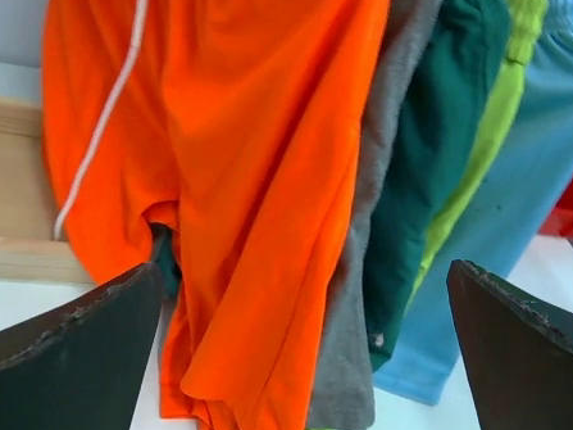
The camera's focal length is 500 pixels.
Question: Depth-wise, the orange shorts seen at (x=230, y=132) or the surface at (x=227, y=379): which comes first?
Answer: The orange shorts seen at (x=230, y=132).

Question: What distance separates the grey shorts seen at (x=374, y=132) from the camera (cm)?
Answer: Roughly 31.8 cm.

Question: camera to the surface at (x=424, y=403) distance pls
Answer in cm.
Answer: Roughly 59.0 cm.

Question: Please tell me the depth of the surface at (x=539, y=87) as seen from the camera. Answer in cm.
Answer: Roughly 43.4 cm.

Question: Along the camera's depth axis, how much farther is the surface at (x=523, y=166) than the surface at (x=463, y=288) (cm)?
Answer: Roughly 32.1 cm.

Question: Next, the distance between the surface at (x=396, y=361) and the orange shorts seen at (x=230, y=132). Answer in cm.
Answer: Roughly 37.3 cm.

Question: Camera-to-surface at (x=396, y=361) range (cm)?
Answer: Roughly 59.0 cm.

